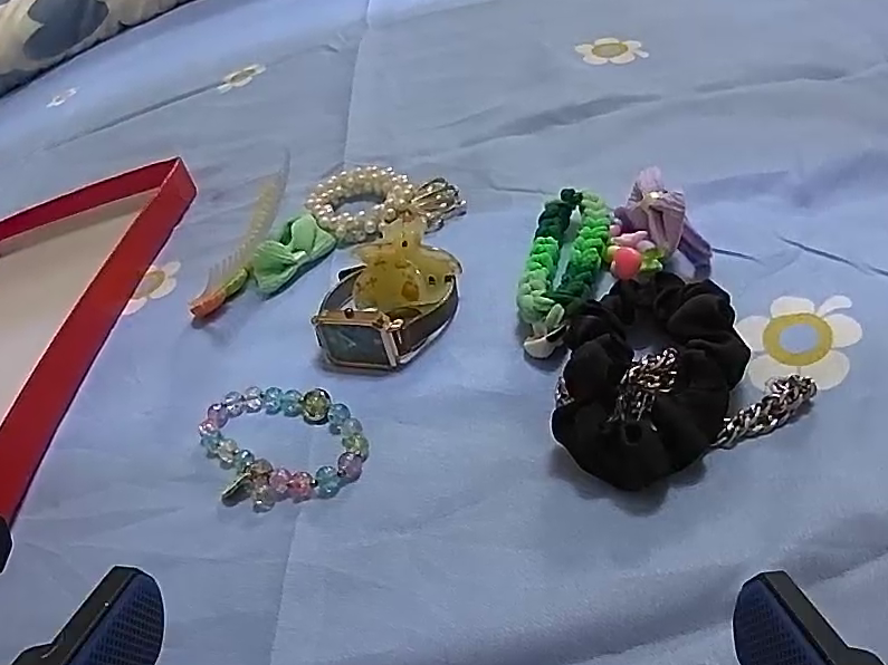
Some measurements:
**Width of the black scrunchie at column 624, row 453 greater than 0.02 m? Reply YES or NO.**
YES.

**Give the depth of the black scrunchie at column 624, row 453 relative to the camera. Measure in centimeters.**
It's 19.1 cm away.

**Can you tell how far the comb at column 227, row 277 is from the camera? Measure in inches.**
That's 13.0 in.

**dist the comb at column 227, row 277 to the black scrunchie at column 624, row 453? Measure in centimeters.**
Around 22.4 cm, point to point.

